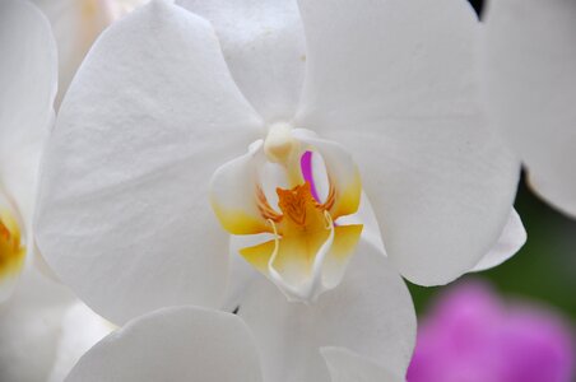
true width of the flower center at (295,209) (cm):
2.7
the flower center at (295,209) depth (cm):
29.7
